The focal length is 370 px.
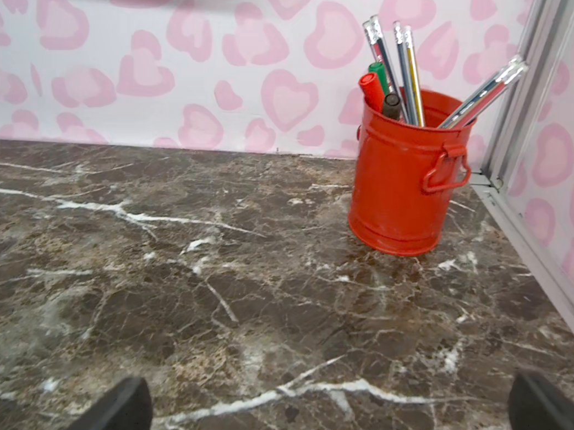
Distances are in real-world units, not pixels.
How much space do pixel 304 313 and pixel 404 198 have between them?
0.12m

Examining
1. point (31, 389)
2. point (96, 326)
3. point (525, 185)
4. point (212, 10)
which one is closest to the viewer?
point (31, 389)

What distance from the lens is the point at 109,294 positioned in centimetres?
28.7

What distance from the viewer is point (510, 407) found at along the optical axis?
0.299 ft

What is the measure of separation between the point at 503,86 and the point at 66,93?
0.49 metres

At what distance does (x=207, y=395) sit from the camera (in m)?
0.23

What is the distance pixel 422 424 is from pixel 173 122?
16.63 inches

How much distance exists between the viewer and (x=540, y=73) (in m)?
0.41

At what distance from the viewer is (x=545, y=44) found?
0.39 m

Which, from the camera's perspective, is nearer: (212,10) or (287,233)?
(287,233)

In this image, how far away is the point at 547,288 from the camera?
0.30 metres

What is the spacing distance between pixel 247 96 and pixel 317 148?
0.11m

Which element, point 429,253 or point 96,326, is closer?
point 96,326

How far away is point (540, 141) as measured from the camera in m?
0.43

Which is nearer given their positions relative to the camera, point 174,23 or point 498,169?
point 174,23

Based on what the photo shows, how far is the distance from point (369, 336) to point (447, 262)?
11.1 centimetres

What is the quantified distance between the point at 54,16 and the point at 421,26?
1.383 feet

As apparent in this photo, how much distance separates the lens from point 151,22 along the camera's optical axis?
1.410 feet

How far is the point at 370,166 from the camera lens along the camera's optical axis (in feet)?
0.99

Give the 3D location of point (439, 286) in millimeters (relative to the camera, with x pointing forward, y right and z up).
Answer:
(298, 127, -55)

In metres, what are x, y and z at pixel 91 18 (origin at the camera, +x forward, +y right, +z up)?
(0.430, -0.219, 0.209)

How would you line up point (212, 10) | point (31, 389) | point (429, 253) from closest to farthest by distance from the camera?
point (31, 389)
point (429, 253)
point (212, 10)

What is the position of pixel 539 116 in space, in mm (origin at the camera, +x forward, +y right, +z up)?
(426, 317, 116)
